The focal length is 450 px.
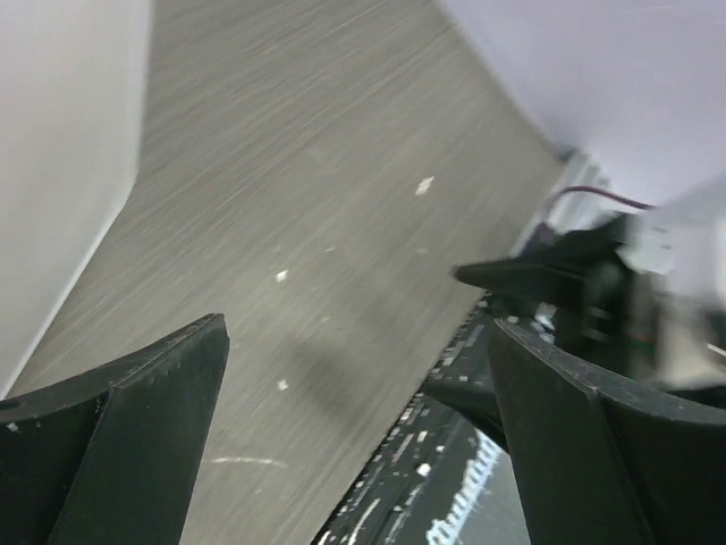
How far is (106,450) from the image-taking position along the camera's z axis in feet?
0.257

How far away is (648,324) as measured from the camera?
0.739 feet

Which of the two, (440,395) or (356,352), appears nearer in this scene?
(440,395)

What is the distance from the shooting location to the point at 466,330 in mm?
550

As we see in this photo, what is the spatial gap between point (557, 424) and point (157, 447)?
0.089m

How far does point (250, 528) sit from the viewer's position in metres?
0.375

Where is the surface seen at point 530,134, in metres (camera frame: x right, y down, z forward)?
(0.278, -0.232, 0.736)

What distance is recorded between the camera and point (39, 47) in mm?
399

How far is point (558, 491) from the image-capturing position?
0.318ft

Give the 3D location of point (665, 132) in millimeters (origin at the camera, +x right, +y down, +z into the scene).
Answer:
(472, -222, 687)

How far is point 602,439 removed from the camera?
0.080m

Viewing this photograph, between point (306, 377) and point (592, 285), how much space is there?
27.3cm

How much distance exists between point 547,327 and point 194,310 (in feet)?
1.459

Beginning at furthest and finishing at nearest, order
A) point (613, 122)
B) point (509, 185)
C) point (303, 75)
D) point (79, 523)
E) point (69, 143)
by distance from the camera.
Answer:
point (613, 122) → point (509, 185) → point (303, 75) → point (69, 143) → point (79, 523)

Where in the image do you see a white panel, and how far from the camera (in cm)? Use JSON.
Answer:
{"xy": [64, 169], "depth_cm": 38.2}

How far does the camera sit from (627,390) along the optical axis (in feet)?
0.286

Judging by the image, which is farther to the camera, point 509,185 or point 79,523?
point 509,185

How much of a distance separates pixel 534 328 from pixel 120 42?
587 millimetres
